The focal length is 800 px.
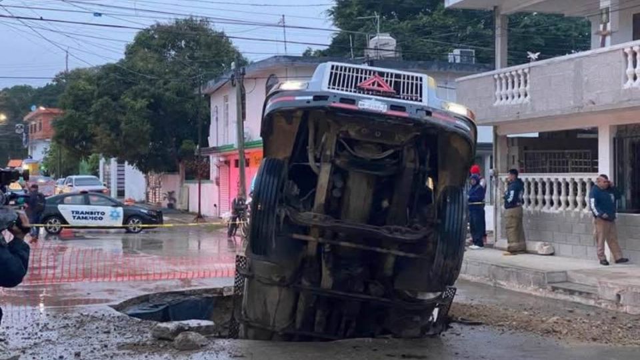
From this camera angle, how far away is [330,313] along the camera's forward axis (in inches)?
329

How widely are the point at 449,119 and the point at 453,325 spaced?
3431mm

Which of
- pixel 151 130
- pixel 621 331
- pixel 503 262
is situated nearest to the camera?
pixel 621 331

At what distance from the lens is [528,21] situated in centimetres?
3881

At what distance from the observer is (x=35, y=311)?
34.0 feet

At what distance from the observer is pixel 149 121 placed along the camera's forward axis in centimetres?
3634

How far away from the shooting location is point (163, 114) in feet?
122

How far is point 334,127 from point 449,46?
107 ft

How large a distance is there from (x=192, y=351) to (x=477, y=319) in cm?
376

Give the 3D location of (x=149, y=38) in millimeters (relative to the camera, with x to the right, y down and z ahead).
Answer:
(-8992, -7449, 42219)

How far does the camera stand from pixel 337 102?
684 cm

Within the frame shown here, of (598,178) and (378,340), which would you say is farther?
(598,178)

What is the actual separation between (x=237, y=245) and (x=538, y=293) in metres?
10.8

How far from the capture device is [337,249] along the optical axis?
7617 millimetres

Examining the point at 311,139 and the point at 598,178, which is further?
the point at 598,178

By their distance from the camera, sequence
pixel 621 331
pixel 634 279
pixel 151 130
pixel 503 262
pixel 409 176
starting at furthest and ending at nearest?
pixel 151 130, pixel 503 262, pixel 634 279, pixel 621 331, pixel 409 176

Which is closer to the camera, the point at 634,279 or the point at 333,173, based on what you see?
the point at 333,173

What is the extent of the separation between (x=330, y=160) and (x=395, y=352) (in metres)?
2.14

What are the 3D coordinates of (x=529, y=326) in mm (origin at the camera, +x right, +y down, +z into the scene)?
(2432, 1703, 9344)

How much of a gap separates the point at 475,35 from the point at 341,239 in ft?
109

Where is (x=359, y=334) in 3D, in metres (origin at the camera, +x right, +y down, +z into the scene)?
(0.43, 1.67, 8.70)

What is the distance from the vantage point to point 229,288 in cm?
1223

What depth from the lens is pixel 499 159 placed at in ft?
56.5
